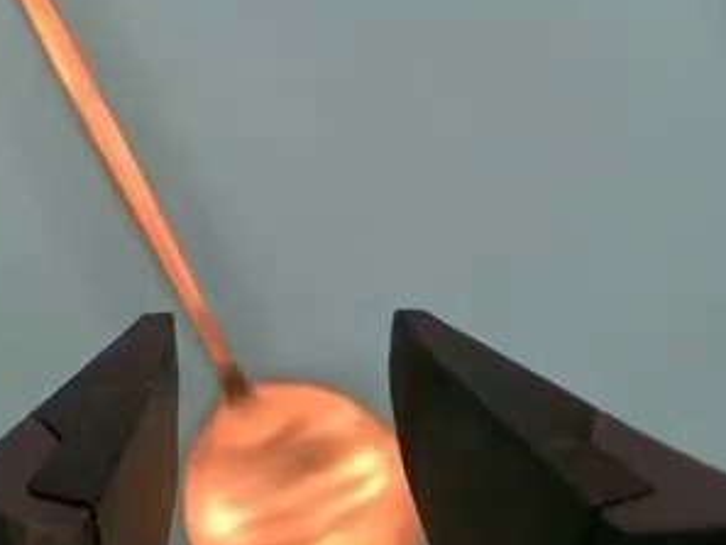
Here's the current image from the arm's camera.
What's the camera depth reading for the copper spoon located at (294, 504), in cm? Don't use digits. eighteen centimetres
Which of the point at (649, 538) and the point at (673, 399) is at the front, depth-wise? the point at (649, 538)
Who's closer to the camera, the point at (402, 358) or the point at (421, 174)? the point at (402, 358)
Is the point at (543, 487) nearer the camera than the point at (695, 47) is? (Y/N) Y
Say the depth of the point at (257, 218). I need it in cm. Don't use digits. nineteen centimetres
how far apart the point at (257, 218) and the copper spoon located at (294, 504)
I need it in cm. Don't use digits. six centimetres
